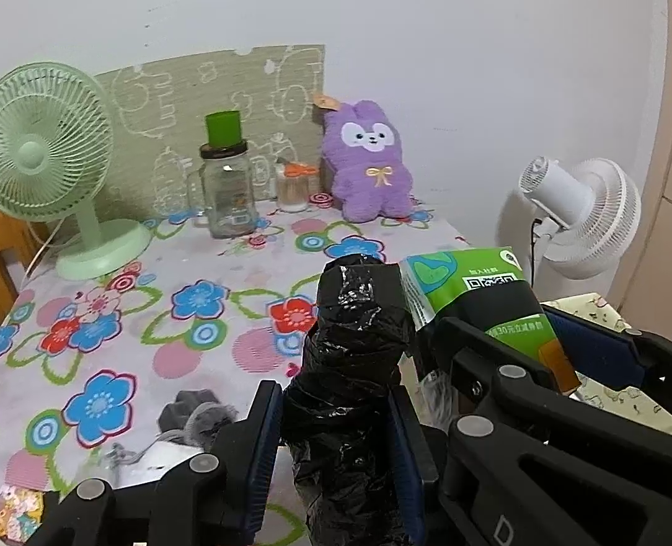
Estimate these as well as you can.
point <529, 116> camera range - 74.6 cm
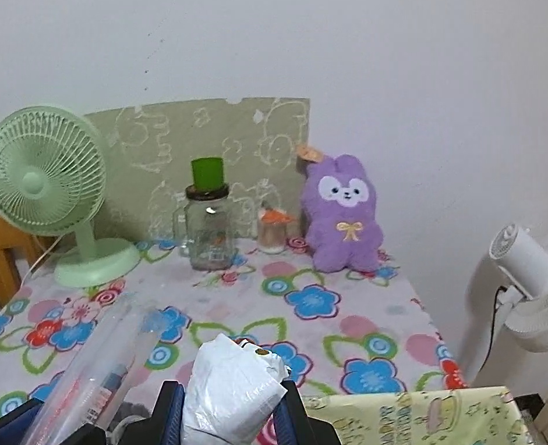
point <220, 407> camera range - 9.5 cm
